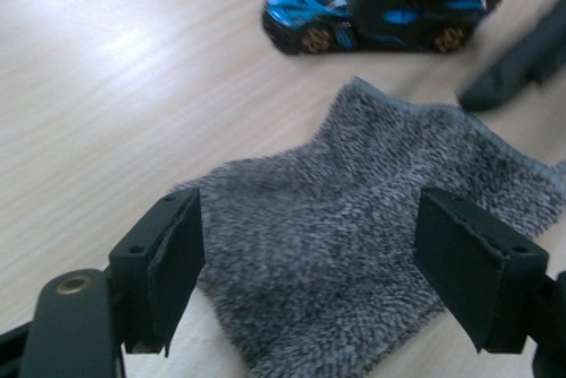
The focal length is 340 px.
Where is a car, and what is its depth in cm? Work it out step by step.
Position in the image: (310, 27)
Edges: (263, 26), (477, 26)
Span in the image = 477 − 263 = 214 px
Actual span ≈ 13.9 cm
Depth = focal length × actual span / span in the image = 340 × 13.9 / 214 = 22.1 cm
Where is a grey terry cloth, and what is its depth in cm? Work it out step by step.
Position in the image: (315, 287)
Edges: (218, 314), (500, 140)
Span in the image = √((500 − 218)² + (314 − 140)²) = 331 px
Actual span ≈ 12.3 cm
Depth = focal length × actual span / span in the image = 340 × 12.3 / 331 = 12.6 cm
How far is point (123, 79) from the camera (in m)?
0.210
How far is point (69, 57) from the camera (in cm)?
21.8
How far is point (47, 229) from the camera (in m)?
0.160
